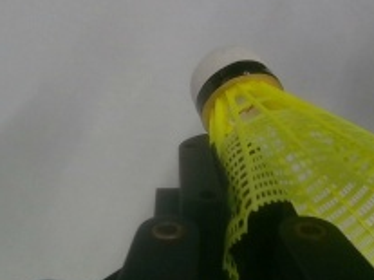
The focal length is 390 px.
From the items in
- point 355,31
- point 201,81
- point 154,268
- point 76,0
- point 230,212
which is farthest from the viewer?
point 355,31

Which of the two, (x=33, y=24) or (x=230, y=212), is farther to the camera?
(x=33, y=24)

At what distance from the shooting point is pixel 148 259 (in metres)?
0.07

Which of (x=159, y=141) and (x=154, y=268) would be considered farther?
(x=159, y=141)

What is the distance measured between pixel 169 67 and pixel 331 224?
0.17m

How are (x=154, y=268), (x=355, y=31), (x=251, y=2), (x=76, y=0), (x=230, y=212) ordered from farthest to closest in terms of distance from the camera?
(x=355, y=31) → (x=251, y=2) → (x=76, y=0) → (x=230, y=212) → (x=154, y=268)

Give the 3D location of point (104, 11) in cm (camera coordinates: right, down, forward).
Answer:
(-4.8, -7.3, 22.4)

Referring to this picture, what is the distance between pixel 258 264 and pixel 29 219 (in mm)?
122

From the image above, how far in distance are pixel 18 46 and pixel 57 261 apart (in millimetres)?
108

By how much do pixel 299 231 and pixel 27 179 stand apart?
0.14 metres

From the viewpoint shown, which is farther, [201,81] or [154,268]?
[201,81]

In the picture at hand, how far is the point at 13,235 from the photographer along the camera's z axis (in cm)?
16.4

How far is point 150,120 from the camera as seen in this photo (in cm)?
20.9

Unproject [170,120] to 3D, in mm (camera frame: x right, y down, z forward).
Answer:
(-9, -11, 213)

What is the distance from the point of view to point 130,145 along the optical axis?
0.20 metres

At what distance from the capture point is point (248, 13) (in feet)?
0.87

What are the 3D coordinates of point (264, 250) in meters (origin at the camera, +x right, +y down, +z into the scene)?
(0.016, 0.022, 0.080)

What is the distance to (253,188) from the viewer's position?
8.2 cm

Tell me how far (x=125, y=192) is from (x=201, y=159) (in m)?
0.10

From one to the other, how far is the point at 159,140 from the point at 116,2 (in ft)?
0.29

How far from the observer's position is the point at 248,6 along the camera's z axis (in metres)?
0.27

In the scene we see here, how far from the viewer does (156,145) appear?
204mm

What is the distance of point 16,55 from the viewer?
7.65 inches
